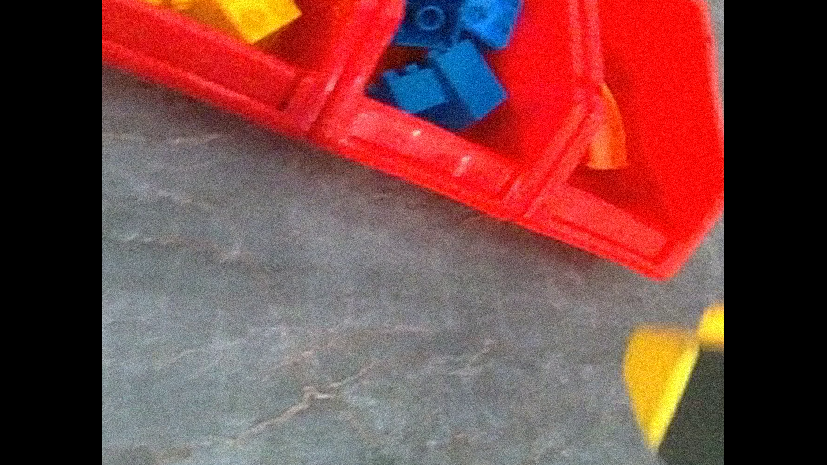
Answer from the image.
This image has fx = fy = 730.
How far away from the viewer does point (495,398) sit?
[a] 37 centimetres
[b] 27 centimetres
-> a
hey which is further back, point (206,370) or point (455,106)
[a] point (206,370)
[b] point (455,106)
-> b
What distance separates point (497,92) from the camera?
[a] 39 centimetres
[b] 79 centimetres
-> a
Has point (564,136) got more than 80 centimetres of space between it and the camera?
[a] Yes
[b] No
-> b
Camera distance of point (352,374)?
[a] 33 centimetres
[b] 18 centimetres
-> a
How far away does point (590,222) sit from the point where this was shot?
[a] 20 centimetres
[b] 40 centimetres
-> b
